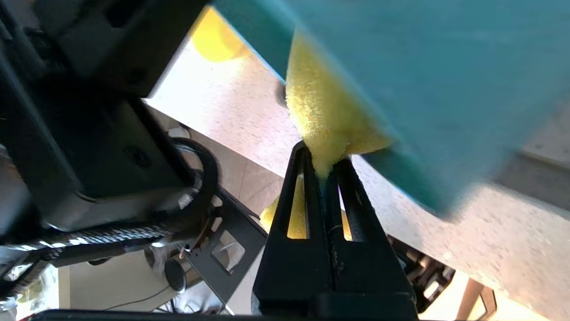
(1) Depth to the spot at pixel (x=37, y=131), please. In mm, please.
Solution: It's about 96 mm away.
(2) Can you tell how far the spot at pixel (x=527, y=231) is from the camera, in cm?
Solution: I'd say 27.8 cm.
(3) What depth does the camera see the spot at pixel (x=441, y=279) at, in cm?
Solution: About 99.1 cm.
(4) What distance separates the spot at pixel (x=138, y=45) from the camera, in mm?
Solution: Roughly 112 mm from the viewpoint.
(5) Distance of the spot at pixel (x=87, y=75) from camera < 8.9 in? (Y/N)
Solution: Y
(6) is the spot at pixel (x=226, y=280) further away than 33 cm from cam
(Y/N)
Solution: Y
